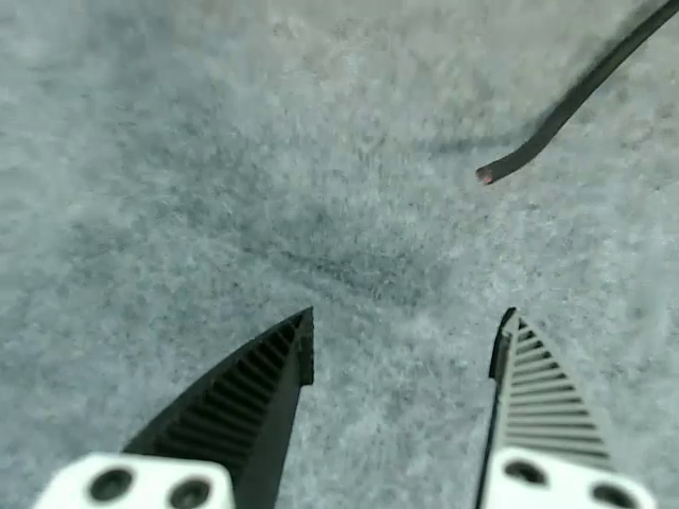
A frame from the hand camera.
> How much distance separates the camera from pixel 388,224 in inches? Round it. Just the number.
6
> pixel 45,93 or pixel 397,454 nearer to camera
pixel 397,454
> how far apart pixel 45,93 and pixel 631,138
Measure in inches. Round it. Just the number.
8
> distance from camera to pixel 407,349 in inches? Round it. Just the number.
6
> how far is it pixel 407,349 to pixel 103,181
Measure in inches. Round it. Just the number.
4
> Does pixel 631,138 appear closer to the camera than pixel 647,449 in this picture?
no
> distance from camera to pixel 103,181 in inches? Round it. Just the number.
6
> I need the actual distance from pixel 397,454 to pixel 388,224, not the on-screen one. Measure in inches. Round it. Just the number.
3
